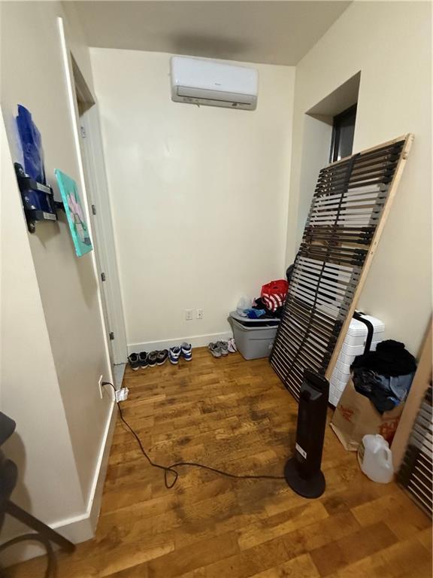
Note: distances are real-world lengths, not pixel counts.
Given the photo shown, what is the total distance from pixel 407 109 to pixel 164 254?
197 centimetres

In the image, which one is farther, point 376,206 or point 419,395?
point 376,206

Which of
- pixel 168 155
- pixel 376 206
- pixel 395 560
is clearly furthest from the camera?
pixel 168 155

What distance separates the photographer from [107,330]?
1.72 meters

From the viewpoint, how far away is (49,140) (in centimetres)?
103

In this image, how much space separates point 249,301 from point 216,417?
1.24m

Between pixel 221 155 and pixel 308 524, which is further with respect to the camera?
pixel 221 155

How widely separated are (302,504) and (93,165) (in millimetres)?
2596

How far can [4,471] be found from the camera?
0.75 metres

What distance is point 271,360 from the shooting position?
2.32 metres

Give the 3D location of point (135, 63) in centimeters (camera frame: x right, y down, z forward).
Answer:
(-65, -181, 195)

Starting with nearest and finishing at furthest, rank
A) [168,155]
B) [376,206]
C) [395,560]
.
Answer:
[395,560] < [376,206] < [168,155]

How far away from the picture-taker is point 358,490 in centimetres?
125

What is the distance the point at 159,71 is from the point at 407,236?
2.24 meters

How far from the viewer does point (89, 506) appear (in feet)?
3.49

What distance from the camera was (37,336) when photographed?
83 cm

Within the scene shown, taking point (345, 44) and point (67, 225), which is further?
point (345, 44)

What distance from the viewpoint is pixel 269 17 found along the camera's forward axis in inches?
65.3

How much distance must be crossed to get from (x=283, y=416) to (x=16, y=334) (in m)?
1.65

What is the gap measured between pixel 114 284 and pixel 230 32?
7.12 feet

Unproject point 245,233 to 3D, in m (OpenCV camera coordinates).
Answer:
(0.30, -0.57, 2.49)

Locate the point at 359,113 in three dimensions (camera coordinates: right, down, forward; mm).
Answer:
(972, -1192, 1643)

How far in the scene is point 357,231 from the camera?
5.23 ft
